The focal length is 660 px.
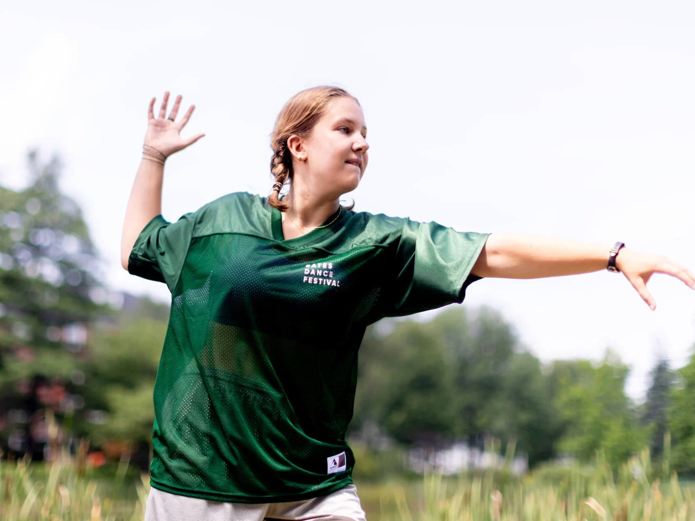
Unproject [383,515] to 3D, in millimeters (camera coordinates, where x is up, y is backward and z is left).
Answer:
(-2147, -5509, -302)

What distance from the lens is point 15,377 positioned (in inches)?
697

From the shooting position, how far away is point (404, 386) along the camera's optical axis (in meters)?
26.1

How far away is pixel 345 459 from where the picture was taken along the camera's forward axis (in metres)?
2.05

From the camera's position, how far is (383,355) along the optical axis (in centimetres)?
2720

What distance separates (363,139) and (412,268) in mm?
437

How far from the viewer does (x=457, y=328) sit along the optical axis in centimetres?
2631

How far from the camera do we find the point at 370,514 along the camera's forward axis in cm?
1237

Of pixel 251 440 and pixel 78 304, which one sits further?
pixel 78 304

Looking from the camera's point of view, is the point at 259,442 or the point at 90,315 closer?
the point at 259,442

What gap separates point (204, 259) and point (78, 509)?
8.86 ft

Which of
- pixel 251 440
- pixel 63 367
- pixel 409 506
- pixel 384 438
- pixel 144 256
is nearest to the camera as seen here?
pixel 251 440

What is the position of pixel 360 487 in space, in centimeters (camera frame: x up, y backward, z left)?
(-673, -1943, -39)

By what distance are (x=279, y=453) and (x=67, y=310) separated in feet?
62.6

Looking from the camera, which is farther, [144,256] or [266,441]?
[144,256]

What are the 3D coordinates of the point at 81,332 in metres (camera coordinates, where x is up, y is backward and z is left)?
(-2.28, -20.88, 8.42)

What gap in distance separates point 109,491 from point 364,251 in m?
11.4

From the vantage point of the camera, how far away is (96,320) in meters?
20.2

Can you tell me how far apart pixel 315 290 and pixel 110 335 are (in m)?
19.6

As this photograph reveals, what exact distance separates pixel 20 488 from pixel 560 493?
360 cm

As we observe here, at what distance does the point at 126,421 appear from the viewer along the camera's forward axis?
60.7ft

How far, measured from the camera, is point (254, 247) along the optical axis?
2.01 metres

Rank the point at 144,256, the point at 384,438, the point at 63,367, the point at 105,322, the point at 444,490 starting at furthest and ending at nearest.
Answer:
the point at 384,438 → the point at 105,322 → the point at 63,367 → the point at 444,490 → the point at 144,256
